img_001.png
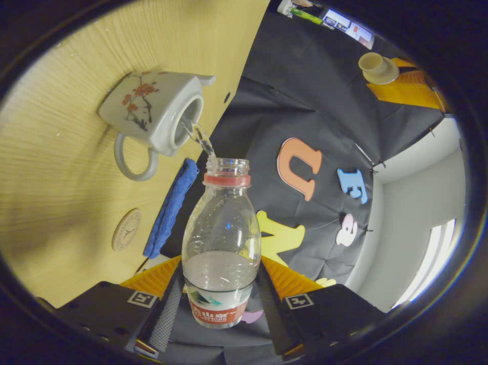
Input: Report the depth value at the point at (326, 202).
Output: 897 mm
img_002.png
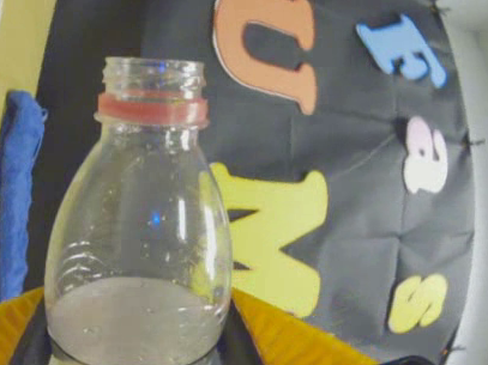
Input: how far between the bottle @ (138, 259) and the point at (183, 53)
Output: 741 mm
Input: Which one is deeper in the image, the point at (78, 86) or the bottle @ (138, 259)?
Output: the point at (78, 86)
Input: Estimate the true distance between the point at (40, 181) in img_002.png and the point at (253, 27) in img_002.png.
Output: 628 mm
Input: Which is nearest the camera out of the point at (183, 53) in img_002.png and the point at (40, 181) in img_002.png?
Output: the point at (40, 181) in img_002.png
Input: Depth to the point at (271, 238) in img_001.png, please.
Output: 717 mm
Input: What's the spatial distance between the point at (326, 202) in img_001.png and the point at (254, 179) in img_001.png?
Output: 494 mm
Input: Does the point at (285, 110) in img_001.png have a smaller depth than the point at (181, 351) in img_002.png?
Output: nope
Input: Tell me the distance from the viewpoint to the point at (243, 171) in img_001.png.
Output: 113 mm
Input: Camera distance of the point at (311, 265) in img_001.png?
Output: 761 mm
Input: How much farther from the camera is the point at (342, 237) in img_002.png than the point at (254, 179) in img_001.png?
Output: 139 mm
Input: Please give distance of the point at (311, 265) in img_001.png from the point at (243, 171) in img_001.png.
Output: 931 mm
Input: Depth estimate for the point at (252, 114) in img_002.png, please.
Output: 831 mm
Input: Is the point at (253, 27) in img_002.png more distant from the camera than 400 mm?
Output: yep
